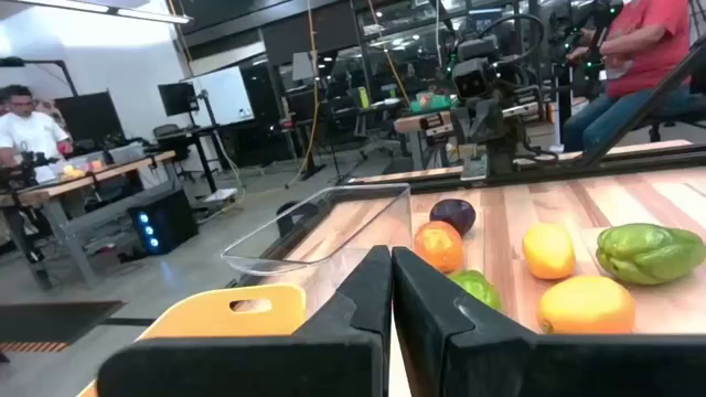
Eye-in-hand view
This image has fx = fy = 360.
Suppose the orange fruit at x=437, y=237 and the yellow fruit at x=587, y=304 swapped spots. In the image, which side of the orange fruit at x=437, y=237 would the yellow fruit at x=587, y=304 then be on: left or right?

left

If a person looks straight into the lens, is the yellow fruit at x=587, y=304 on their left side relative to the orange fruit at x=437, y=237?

yes

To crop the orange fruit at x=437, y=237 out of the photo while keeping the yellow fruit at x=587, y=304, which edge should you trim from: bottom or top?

top

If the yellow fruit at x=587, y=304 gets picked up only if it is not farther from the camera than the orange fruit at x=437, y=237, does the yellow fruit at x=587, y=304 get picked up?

yes

